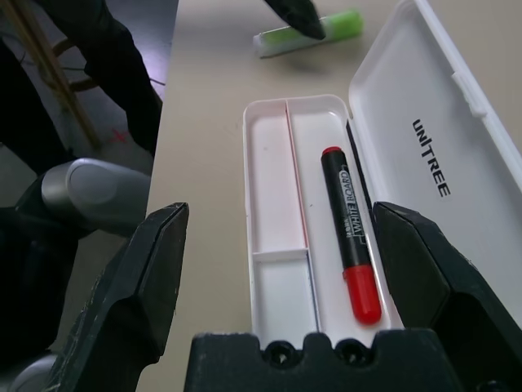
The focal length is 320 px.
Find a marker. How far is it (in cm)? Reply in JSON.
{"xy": [357, 271], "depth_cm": 19.7}
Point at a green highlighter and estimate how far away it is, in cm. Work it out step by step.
Position in the image: (345, 24)
Endpoints: (255, 48), (363, 20)
Size in the image = √((363 - 255)² + (48 - 20)²) = 112 px
Real size ≈ 12.0 cm
Distance = focal length · real size / size in the image = 320 · 12.0 / 112 = 34.3 cm
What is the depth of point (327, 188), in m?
0.236
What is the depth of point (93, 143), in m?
1.274
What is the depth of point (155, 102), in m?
1.091
